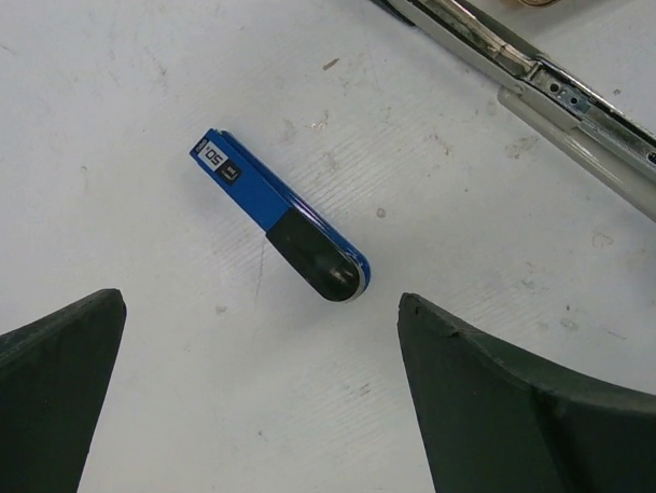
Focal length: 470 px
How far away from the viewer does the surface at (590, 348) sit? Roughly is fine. It's roughly 33 cm from the lens.
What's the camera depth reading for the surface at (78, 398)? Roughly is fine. It's roughly 11 cm from the lens.
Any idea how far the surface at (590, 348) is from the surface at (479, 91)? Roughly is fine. It's about 19 cm.
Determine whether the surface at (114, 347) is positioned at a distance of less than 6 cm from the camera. no
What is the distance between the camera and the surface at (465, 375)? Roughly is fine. Close to 10 cm.
